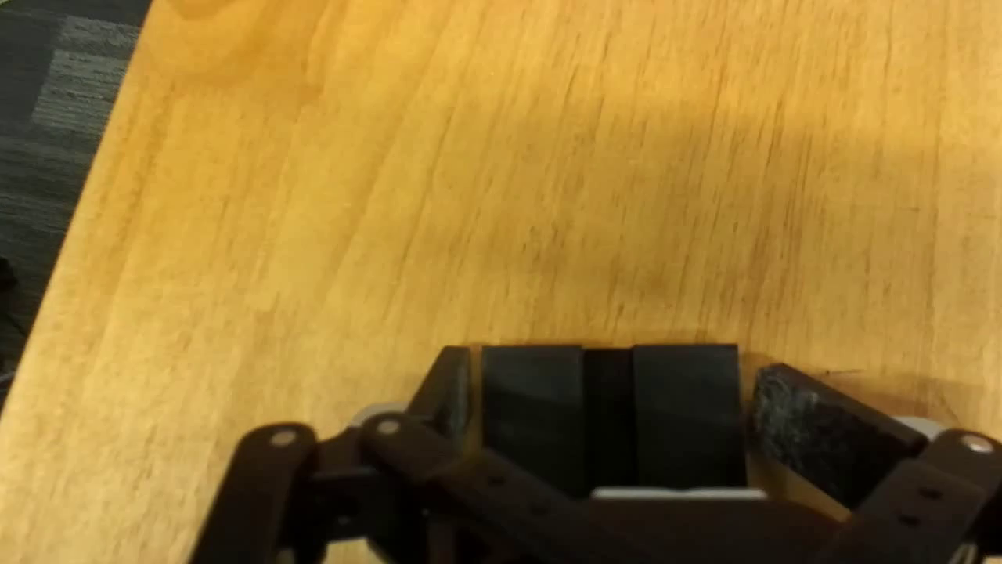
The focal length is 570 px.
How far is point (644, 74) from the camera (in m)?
0.170
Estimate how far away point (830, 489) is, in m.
0.129
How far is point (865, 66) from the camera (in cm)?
16.5
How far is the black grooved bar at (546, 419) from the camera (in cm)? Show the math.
True size ~ 2.6 cm
Opposite edges: (481, 421), (585, 419)
Size in the image = sqrt((585 - 481)**2 + (421 - 419)**2) = 104 px
Distance from the camera = focal length * true size / size in the image = 570 * 2.6 / 104 = 14.2 cm
